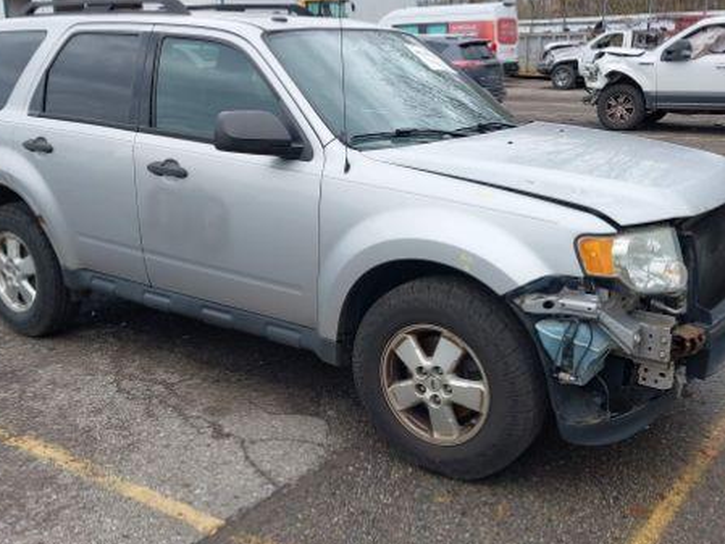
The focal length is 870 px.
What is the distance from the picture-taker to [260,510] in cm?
341

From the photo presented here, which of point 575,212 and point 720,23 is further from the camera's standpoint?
point 720,23

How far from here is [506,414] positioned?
10.8ft

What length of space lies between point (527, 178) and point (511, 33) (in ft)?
82.5

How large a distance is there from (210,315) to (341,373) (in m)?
0.85

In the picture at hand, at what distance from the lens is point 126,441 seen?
397 cm

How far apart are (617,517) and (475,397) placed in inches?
27.3

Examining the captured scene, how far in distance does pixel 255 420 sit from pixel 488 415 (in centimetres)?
129

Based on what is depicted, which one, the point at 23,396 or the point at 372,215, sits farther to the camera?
the point at 23,396

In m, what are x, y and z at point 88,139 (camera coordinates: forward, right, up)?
(4.60, -1.46, 0.70)

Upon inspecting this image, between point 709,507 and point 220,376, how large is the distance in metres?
2.49

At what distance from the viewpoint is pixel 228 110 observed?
13.4ft

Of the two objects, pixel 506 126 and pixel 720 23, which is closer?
pixel 506 126

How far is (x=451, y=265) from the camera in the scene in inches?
130

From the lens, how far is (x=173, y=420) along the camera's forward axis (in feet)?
13.7

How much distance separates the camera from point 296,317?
3.94 metres

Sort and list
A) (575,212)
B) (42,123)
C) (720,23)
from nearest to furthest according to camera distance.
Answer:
(575,212), (42,123), (720,23)

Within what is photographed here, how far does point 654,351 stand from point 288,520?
4.91 feet

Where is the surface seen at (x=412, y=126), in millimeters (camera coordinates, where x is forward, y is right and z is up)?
(4054, 235, 682)

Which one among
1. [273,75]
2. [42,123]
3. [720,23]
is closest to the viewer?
[273,75]

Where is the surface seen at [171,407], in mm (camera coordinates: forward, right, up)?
(4310, -940, -668)

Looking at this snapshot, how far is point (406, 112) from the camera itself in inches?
163

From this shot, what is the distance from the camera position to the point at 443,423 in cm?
351
